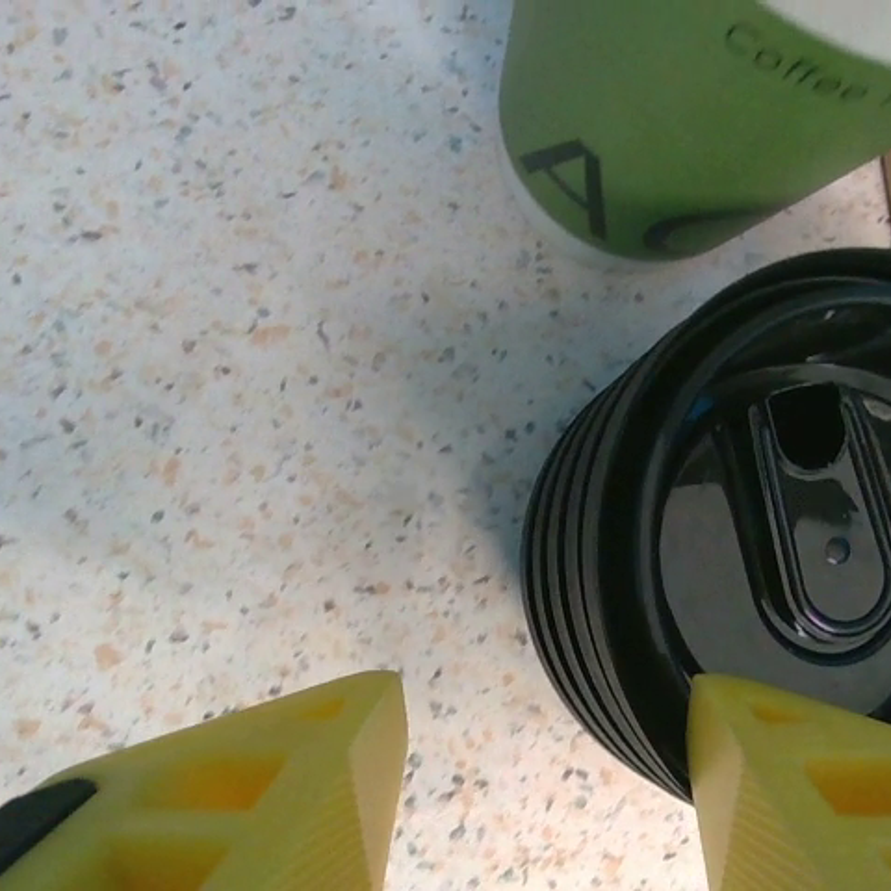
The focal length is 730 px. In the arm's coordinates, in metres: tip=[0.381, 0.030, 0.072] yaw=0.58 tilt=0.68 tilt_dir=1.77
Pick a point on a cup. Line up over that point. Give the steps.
Cup: pixel (667, 125)
Spot straight below the gripper: (463, 651)
Offset right in the image ≈ 0.017 m
Offset up in the image ≈ 0.081 m
Image right, in the arm's axes = (cos(yaw), sin(yaw)) = (cos(0.58), sin(0.58)) = (0.836, 0.548)
Image up, in the arm's axes = (-sin(yaw), cos(yaw)) = (-0.548, 0.836)
Move = offset right × image right + offset up × image up = 0.017 × (0.836, 0.548) + 0.081 × (-0.548, 0.836) = (-0.030, 0.077) m
Target = tip + move = (0.381, 0.030) + (-0.030, 0.077) = (0.351, 0.107) m
Length of the move = √((-0.030)² + 0.077²) = 0.083 m
Lined up before the move (within 0.02 m)? 0.083 ≥ 0.02, so no
